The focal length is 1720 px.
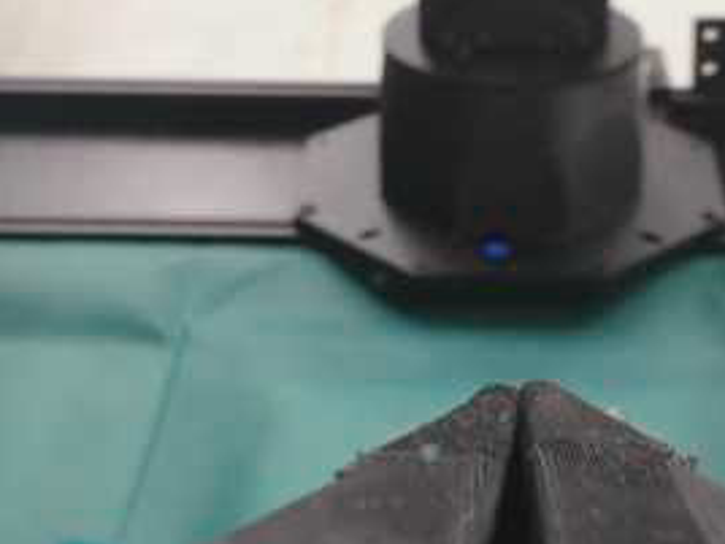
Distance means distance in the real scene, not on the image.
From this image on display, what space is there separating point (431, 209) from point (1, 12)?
265.9cm

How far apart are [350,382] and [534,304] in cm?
9.9

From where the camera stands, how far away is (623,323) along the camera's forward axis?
2.410ft

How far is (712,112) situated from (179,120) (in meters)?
0.290

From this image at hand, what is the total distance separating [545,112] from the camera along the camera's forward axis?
745 mm

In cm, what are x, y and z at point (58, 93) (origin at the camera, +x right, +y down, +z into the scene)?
(-16.6, -9.7, 96.2)

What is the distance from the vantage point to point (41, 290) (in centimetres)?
76.6

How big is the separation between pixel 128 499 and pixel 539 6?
288 mm

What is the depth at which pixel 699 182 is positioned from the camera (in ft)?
2.687

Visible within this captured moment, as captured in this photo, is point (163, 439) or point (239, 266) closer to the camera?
point (163, 439)

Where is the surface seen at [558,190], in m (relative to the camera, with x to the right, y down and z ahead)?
(0.087, -0.036, 0.762)

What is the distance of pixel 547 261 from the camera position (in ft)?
2.474

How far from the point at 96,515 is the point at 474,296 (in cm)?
20.6

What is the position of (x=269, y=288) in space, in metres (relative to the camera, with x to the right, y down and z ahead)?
(-0.041, 0.007, 0.770)

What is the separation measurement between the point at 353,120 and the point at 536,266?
227mm

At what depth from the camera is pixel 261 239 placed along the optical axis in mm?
802

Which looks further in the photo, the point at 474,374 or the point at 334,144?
the point at 334,144

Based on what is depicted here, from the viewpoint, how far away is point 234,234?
0.806 metres

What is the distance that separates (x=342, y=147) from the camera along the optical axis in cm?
86.1

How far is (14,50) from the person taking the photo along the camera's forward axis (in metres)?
3.137
